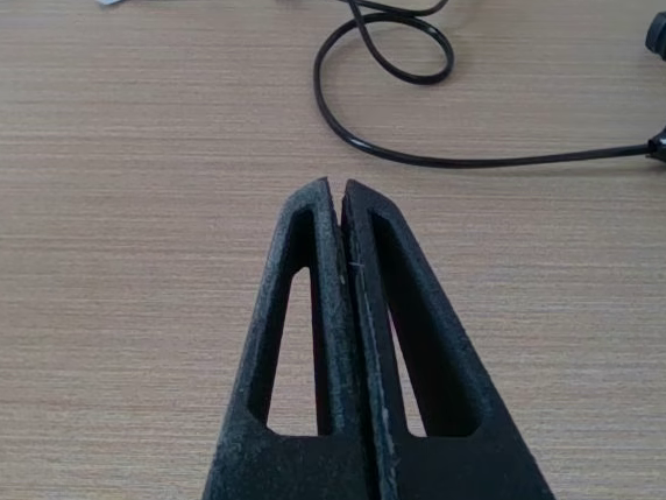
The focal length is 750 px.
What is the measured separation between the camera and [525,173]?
33.2 cm

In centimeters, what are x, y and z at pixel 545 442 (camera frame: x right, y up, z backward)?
(6.5, -6.0, -24.3)

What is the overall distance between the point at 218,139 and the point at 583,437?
7.59 inches

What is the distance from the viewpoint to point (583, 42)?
410 mm

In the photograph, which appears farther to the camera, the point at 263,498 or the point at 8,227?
the point at 8,227

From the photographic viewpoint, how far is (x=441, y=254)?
295 mm

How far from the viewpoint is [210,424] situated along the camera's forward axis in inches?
9.38

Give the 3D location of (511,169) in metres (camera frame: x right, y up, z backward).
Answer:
(0.076, 0.035, -0.335)

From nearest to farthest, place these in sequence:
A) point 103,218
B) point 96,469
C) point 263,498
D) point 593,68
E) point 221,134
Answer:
point 263,498
point 96,469
point 103,218
point 221,134
point 593,68

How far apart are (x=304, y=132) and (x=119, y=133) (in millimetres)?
84

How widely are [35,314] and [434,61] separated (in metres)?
0.235

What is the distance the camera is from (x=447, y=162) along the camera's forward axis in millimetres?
328

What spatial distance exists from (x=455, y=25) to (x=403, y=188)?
14.0 centimetres

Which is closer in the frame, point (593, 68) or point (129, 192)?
point (129, 192)

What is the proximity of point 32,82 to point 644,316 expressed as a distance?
29.2 cm

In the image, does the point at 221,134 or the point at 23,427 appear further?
the point at 221,134

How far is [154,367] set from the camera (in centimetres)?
25.1

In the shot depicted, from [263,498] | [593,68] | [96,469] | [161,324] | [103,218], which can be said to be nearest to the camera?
[263,498]

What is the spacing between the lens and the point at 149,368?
9.84 inches

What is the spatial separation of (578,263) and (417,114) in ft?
0.349

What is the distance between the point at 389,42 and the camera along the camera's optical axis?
398mm

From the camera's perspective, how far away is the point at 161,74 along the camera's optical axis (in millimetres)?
369

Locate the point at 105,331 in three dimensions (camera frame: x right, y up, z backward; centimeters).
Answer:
(-8.0, -2.9, -26.0)
